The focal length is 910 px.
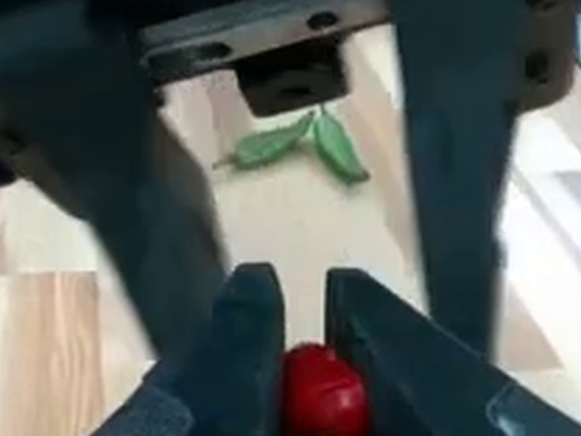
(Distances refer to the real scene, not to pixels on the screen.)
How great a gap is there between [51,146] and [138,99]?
17 millimetres

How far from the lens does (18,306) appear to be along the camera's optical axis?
354 millimetres

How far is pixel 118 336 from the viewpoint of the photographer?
34.6 cm

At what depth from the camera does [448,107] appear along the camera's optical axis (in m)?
0.133

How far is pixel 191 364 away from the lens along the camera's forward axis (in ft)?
0.261

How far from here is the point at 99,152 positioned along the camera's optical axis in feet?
0.463

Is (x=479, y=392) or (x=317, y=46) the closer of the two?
(x=479, y=392)

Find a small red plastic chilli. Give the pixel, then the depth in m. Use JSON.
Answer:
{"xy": [317, 401], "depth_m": 0.087}

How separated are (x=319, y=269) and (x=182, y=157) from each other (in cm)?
24.6

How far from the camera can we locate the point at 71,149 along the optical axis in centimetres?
14.2

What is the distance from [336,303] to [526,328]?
300 millimetres

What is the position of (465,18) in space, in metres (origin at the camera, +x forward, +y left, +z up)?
(0.132, -0.025, 0.029)

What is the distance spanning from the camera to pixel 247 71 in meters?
0.173

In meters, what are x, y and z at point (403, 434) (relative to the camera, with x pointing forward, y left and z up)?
(0.072, -0.009, -0.017)

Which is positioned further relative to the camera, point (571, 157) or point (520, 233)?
point (571, 157)

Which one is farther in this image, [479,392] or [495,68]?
[495,68]

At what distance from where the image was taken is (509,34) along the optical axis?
132 millimetres
